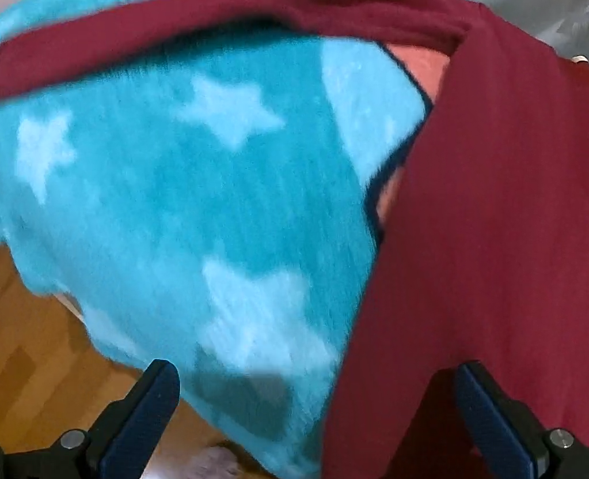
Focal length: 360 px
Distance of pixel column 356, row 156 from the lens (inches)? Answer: 6.8 inches
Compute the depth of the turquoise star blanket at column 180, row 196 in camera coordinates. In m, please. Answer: 0.147 meters
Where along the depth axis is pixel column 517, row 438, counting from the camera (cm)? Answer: 6.0 centimeters
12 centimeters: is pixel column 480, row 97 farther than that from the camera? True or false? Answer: True
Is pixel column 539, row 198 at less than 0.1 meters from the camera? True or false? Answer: False
